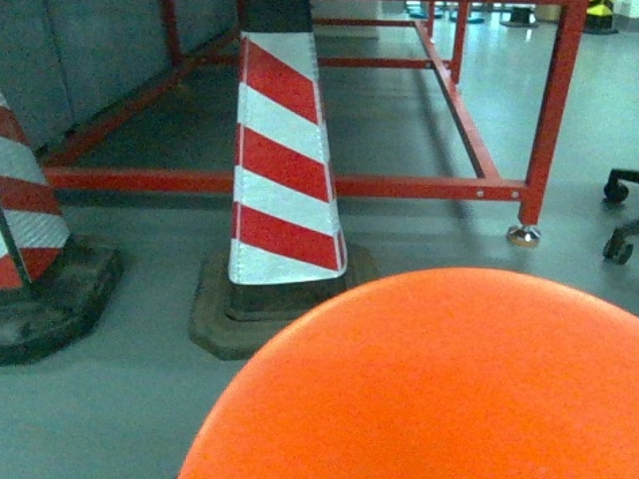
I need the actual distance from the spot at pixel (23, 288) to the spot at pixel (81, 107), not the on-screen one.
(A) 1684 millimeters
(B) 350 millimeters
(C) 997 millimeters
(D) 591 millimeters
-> (C)
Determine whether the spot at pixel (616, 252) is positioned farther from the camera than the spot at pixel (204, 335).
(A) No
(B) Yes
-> (B)
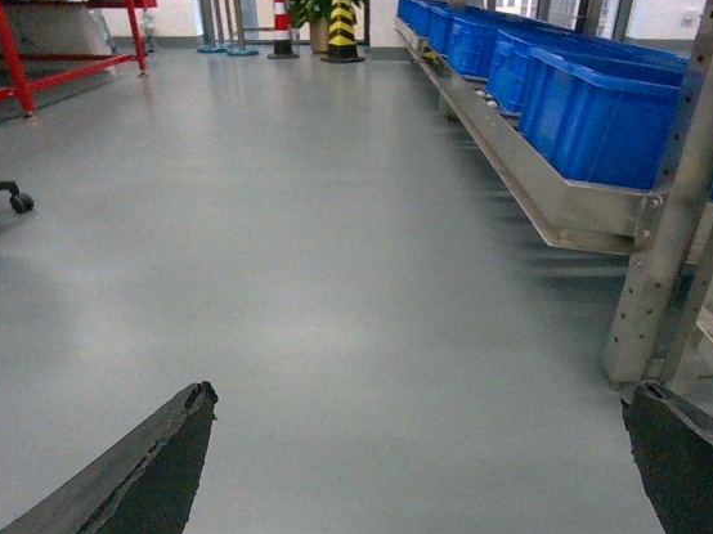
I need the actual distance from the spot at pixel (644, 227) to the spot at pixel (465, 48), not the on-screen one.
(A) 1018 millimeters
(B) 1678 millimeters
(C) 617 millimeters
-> (A)
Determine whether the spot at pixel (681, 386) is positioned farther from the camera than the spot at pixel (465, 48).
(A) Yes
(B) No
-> (B)
